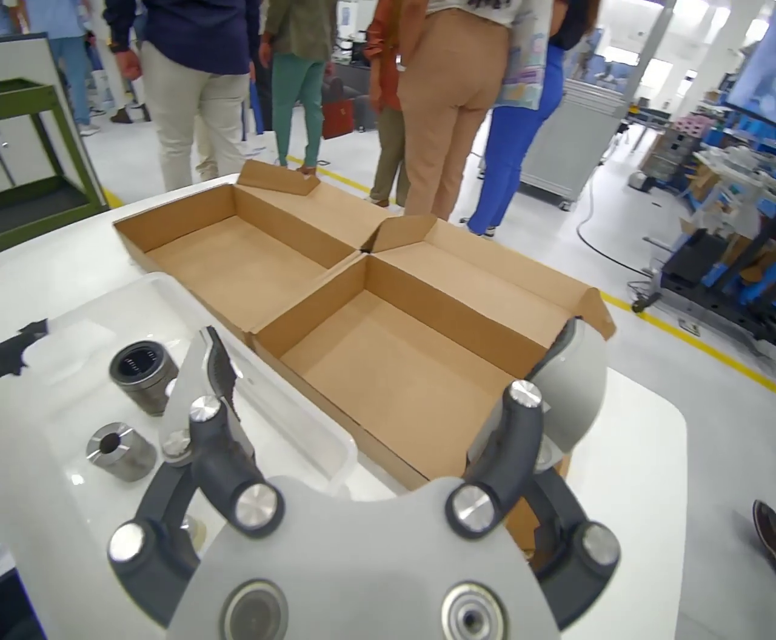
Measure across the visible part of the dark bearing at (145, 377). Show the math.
Physical size ≈ 5.2 cm
Endpoints: (127, 396), (169, 354)
Apparent size = √((169 − 127)² + (396 − 354)²) = 59 px
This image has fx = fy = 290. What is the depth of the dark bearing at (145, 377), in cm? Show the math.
Distance = focal length × physical size ÷ apparent size = 290 × 5.2 ÷ 59 = 25.6 cm
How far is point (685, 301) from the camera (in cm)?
160.8
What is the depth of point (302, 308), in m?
0.361
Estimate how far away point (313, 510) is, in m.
0.057
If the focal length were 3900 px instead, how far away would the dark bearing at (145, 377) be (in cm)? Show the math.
Distance = focal length × physical size ÷ apparent size = 3900 × 5.2 ÷ 59 = 343.7 cm
